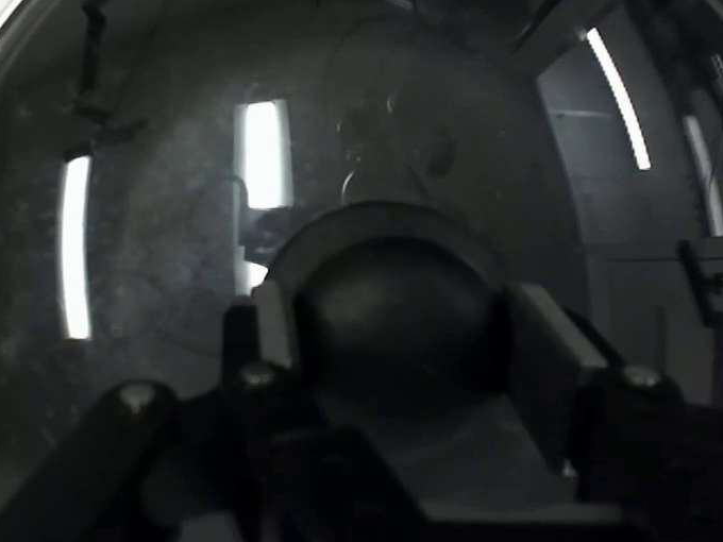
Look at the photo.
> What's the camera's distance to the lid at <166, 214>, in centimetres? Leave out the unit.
20.2
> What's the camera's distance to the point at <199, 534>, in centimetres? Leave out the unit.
11.8
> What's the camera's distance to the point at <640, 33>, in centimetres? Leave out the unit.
21.3
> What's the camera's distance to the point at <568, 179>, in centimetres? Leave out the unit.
21.2
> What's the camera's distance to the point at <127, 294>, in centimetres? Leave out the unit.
20.3
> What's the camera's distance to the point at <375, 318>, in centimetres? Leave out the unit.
15.8
